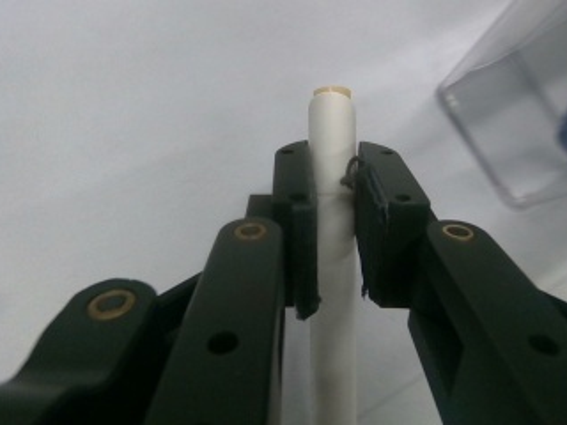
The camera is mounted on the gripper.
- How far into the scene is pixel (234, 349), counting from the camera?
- The camera is 5.6 centimetres from pixel (234, 349).
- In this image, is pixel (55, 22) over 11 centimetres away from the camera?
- Yes.
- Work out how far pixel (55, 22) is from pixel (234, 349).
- 14.5 centimetres or so.
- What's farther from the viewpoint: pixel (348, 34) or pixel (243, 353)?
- It's pixel (348, 34).
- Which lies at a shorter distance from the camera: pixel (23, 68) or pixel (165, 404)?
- Pixel (165, 404) is closer to the camera.
